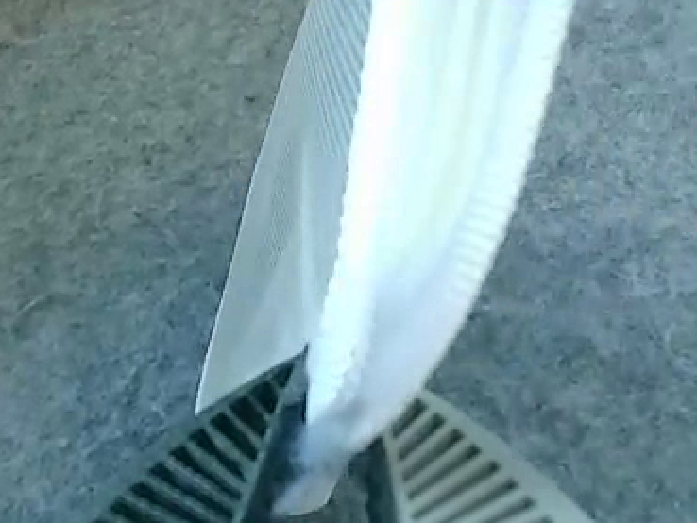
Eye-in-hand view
Of the surface at column 63, row 291 and the pouch at column 441, row 114, which has the smaller depth? -> the pouch at column 441, row 114
Which sits further from the lens, the surface at column 694, row 359 or the surface at column 170, row 516? -> the surface at column 694, row 359
Between the surface at column 148, row 204 and the surface at column 367, row 416, which is at greater depth? -> the surface at column 148, row 204
Pick the farther one: the surface at column 163, row 31 or the surface at column 237, row 240. -> the surface at column 163, row 31
Let me check the distance from the surface at column 694, row 359 to the pouch at column 441, row 114. -> roughly 19.0 cm
Estimate, in the real 3D scene, the distance from the surface at column 63, row 291 to the surface at column 237, row 240. -> roughly 6.6 cm
